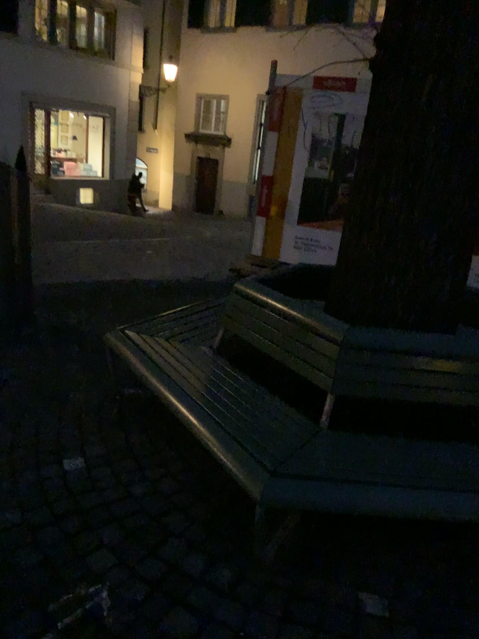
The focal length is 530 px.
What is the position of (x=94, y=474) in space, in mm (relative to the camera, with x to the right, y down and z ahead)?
(-584, 657, 2152)

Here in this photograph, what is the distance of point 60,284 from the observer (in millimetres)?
4754

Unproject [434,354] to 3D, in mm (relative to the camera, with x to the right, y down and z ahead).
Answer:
(743, 159, 2014)

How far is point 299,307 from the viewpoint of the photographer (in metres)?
2.40

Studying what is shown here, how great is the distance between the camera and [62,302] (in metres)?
4.35

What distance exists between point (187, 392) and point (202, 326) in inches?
39.6

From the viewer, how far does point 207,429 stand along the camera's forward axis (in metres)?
1.86

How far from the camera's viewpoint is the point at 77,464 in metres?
2.21

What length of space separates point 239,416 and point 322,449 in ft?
1.09

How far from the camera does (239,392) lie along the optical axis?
7.25 feet

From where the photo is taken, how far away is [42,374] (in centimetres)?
306

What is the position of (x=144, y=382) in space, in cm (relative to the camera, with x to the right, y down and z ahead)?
(-40, 30, 227)

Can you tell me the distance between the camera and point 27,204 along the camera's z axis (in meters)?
3.55

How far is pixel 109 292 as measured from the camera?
4766mm
